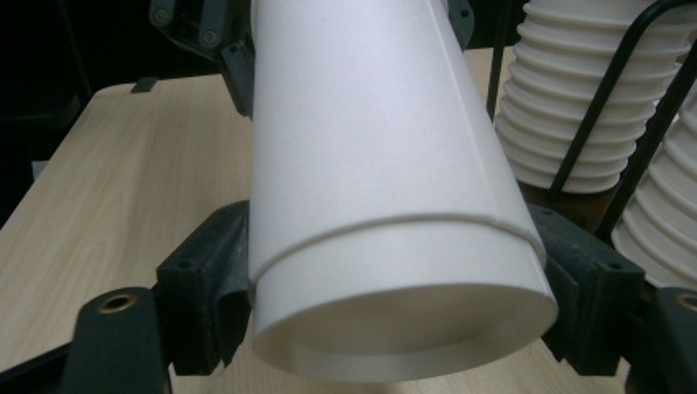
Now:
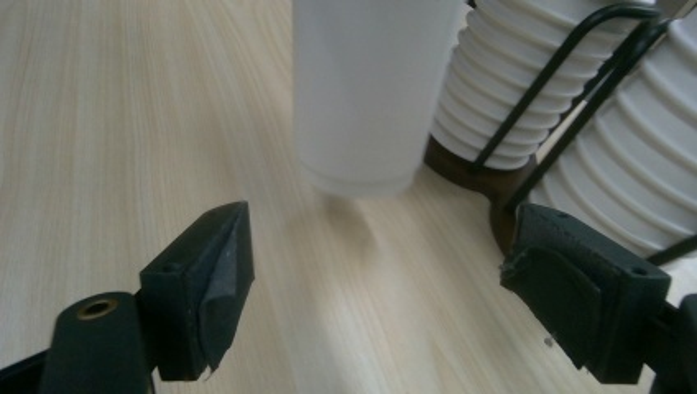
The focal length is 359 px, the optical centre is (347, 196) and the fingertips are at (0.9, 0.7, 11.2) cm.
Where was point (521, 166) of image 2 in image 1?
[612, 186]
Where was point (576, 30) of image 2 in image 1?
[629, 32]
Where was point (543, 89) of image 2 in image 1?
[610, 98]
